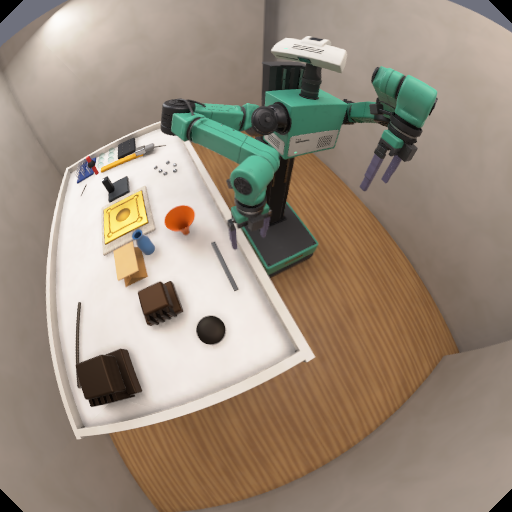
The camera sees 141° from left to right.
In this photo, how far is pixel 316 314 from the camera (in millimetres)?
1349

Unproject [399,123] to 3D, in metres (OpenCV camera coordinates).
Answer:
(0.256, -0.236, 0.256)

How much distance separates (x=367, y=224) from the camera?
1.717m

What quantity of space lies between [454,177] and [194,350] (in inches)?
68.09

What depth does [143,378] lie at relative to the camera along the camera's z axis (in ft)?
1.674

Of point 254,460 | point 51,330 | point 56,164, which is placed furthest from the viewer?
point 56,164

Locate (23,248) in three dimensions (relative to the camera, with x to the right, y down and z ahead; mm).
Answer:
(-1699, -55, 832)

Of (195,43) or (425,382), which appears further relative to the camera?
(195,43)

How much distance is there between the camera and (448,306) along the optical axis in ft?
3.991

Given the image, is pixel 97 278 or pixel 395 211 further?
pixel 395 211

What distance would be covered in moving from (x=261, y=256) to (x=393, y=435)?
1486 millimetres

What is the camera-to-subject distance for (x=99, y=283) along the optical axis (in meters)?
0.649

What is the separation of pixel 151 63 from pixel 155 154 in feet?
4.444

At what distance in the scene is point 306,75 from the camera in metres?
0.464

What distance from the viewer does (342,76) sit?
1.224 meters

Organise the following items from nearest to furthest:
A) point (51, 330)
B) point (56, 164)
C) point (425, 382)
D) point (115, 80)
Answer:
1. point (51, 330)
2. point (425, 382)
3. point (115, 80)
4. point (56, 164)

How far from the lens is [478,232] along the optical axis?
2.676ft

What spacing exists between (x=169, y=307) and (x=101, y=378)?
0.308 metres

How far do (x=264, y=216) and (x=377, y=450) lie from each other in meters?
1.467

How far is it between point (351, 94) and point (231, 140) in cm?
169.2

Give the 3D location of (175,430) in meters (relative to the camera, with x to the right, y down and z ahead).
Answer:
(-0.525, 1.138, 0.951)

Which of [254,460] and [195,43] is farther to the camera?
[195,43]

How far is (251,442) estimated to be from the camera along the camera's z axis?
94.2 centimetres
